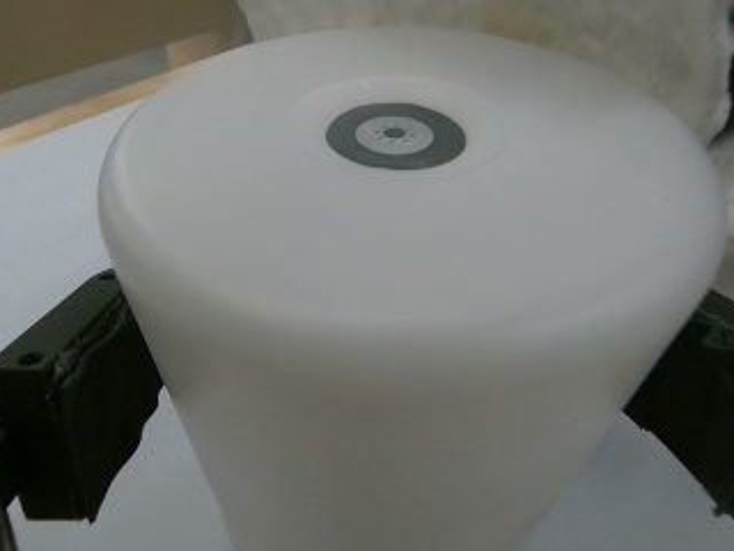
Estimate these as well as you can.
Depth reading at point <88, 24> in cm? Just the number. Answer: 132.9
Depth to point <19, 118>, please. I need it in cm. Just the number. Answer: 133.3
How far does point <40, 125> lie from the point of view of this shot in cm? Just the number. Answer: 39.7
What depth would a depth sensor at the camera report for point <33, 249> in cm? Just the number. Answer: 24.6
